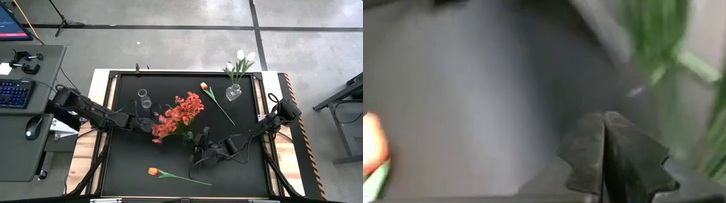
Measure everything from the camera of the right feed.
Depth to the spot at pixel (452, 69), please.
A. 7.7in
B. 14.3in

B

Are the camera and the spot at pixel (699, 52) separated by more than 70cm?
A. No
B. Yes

A

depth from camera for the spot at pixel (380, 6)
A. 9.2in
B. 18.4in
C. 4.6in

B

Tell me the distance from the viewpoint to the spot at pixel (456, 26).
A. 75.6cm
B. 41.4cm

B

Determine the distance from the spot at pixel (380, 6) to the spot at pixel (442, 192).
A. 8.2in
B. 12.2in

B

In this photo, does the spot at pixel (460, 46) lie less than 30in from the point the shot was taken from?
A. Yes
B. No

A

